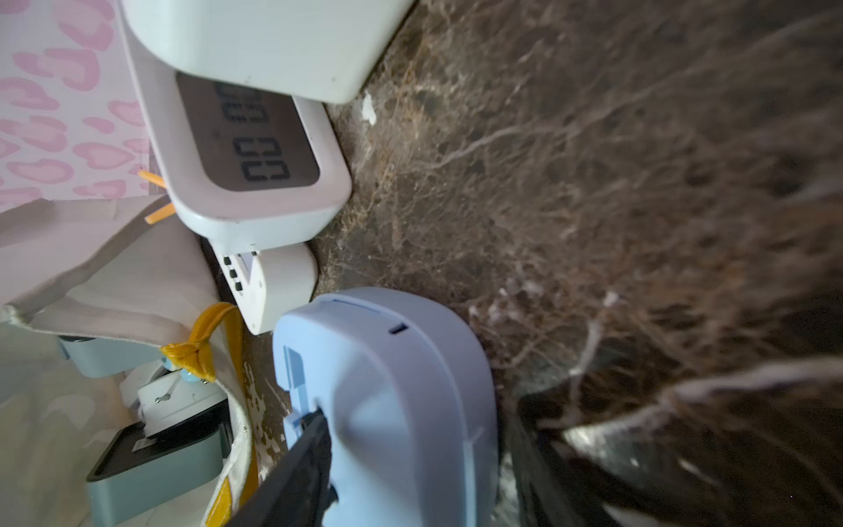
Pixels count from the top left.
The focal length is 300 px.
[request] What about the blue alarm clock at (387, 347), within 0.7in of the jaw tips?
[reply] No
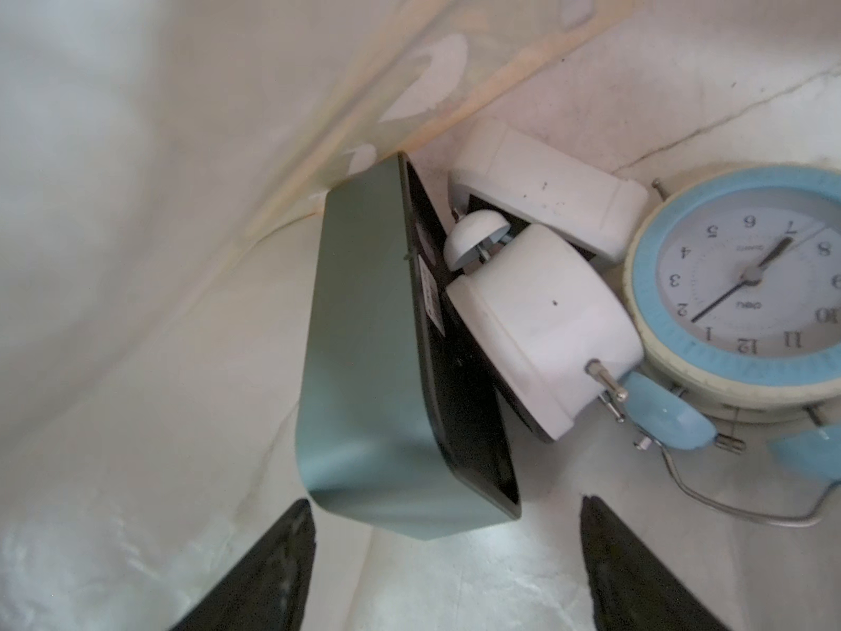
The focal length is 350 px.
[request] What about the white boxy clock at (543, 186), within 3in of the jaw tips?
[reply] No
